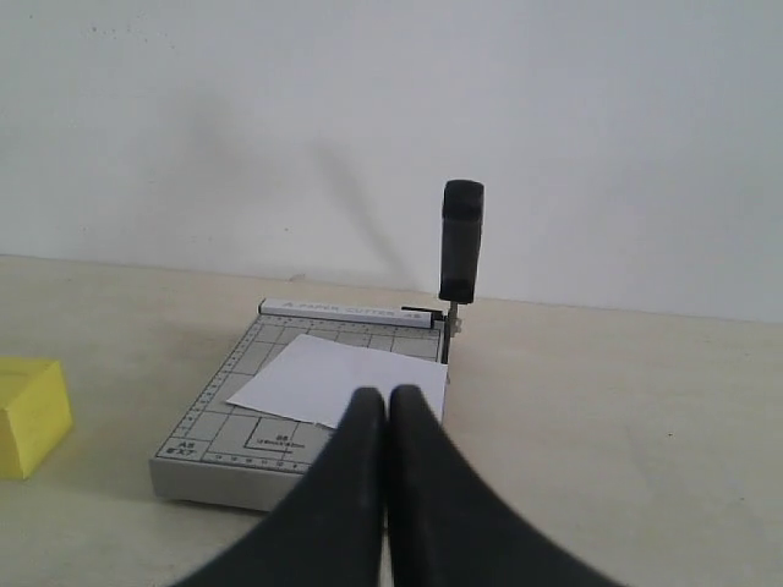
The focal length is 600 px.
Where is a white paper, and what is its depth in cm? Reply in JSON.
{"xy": [308, 384], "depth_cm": 46.9}
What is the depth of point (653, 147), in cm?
61.0
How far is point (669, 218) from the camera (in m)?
0.64
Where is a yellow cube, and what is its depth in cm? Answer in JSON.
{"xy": [37, 421], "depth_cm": 43.2}
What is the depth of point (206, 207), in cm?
72.4
